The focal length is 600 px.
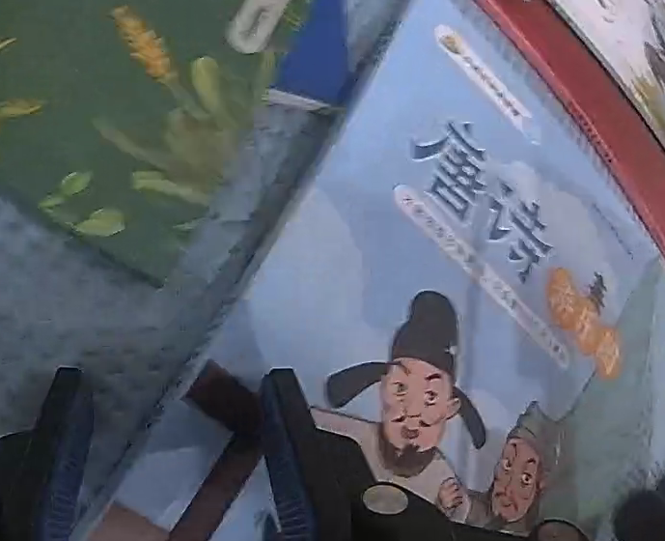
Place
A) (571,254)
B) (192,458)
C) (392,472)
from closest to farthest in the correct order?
(192,458)
(392,472)
(571,254)

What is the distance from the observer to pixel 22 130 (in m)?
0.110

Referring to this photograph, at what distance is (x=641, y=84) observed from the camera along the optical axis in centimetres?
27.7

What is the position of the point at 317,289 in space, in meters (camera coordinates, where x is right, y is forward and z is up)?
(-0.004, 0.148, -0.005)

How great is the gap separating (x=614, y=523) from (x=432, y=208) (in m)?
0.151

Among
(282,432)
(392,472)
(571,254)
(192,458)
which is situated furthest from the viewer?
(571,254)

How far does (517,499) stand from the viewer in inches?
6.87

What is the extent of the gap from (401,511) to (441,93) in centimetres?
14.3

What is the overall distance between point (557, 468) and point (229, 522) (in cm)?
12.0

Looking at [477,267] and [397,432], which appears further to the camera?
[477,267]

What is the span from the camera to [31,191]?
0.361 ft

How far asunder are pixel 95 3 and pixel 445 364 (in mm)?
132

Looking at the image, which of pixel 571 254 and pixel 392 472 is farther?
pixel 571 254

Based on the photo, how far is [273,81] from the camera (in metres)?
0.147

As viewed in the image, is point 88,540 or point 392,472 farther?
point 392,472

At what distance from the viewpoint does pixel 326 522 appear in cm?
8.0

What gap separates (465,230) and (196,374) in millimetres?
96

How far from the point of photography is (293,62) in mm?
158

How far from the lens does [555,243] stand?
20.7 cm

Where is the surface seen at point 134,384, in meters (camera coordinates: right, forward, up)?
(-0.041, 0.120, -0.025)

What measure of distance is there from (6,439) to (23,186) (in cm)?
5.3

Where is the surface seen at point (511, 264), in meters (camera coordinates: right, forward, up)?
(0.059, 0.190, 0.001)

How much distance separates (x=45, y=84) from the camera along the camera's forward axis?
114 mm
